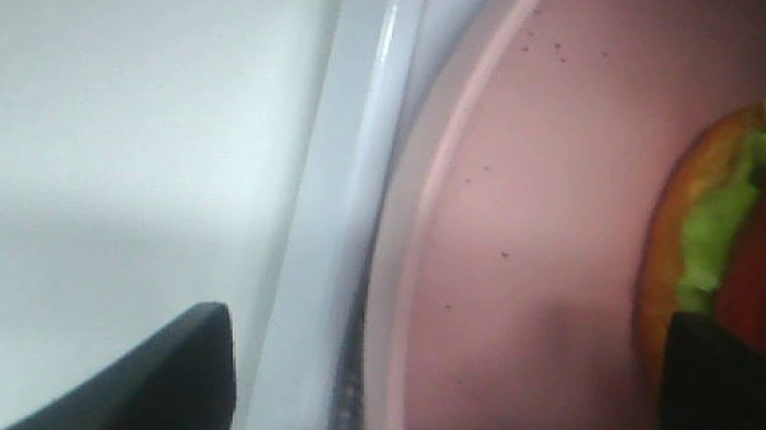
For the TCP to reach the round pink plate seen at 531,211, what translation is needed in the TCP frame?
2 cm to the right; 1 cm up; 4 cm forward
